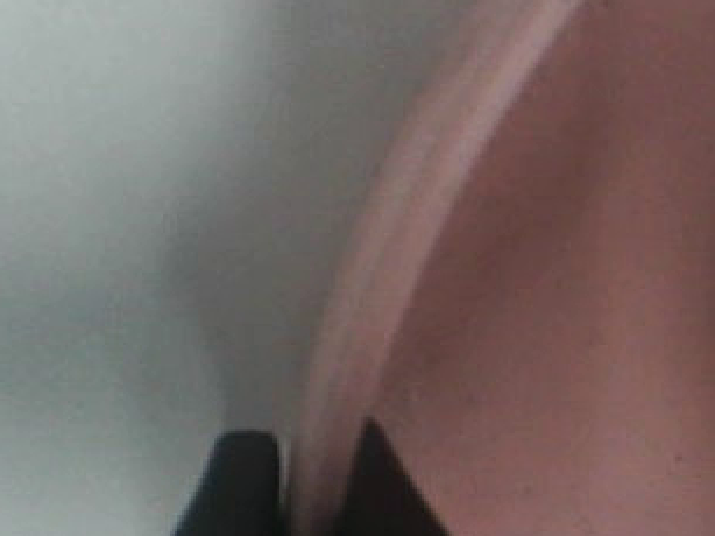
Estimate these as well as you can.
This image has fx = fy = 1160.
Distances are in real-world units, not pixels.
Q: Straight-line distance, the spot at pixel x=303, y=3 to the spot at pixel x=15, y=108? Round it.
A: 3 cm
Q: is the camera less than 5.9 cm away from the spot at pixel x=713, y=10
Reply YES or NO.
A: NO
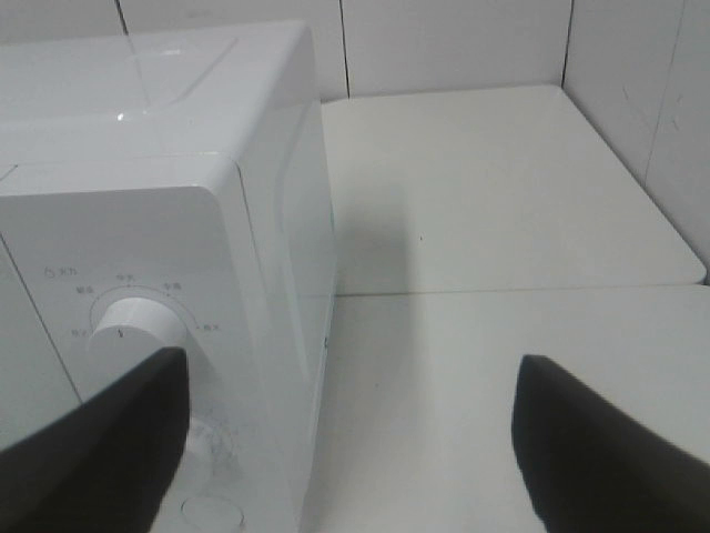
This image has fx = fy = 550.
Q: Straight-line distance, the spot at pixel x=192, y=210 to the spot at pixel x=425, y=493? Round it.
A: 25 cm
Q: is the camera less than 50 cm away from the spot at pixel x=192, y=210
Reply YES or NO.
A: YES
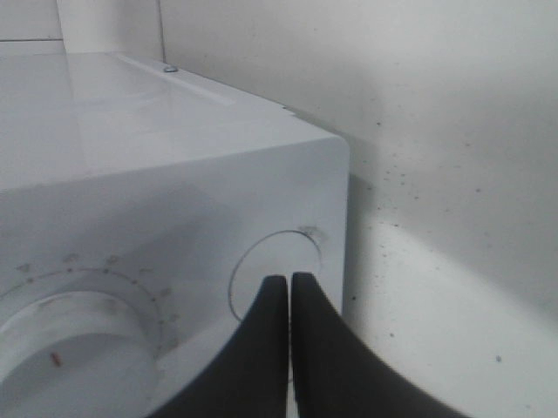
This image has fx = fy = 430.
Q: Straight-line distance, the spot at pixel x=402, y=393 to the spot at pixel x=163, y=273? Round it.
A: 7 cm
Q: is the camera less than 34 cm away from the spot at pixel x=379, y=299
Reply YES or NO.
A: YES
